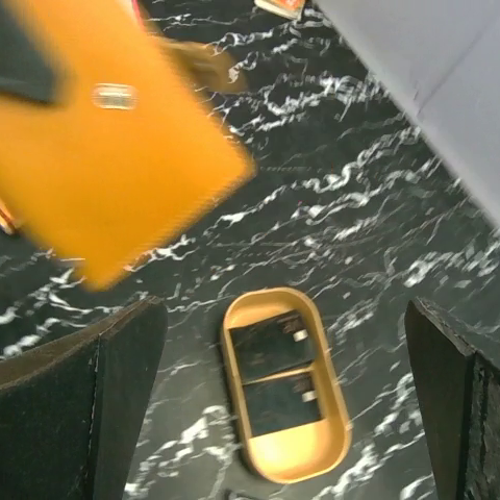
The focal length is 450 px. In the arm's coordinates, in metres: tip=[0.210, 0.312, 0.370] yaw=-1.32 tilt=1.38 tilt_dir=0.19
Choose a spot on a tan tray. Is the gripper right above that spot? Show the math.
Tan tray: pixel (295, 453)
Going straight down, the gripper lands at: (185, 435)
Gap right in the image ≈ 0.110 m
Gap up in the image ≈ -0.015 m
Image right, in the arm's axes = (cos(yaw), sin(yaw)) = (cos(-1.32), sin(-1.32)) = (0.248, -0.969)
Image up, in the arm's axes = (-sin(yaw), cos(yaw)) = (0.969, 0.248)
Move = gap right · image right + gap up · image up = 0.110 · (0.248, -0.969) + (-0.015) · (0.969, 0.248) = (0.013, -0.110) m
Goal = tip + move = (0.210, 0.312) + (0.013, -0.110) = (0.223, 0.202) m
Distance to move = √(0.013² + (-0.110)²) = 0.111 m
Lined up (within 0.02 m)? 0.111 ≥ 0.02, so no
